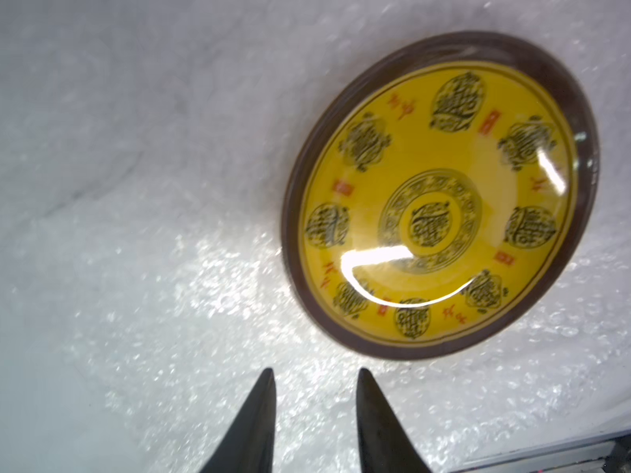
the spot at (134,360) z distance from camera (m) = 0.16
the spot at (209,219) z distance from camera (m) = 0.13
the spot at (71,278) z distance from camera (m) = 0.14
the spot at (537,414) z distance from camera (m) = 0.22
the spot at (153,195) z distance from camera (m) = 0.13
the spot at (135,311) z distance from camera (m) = 0.15
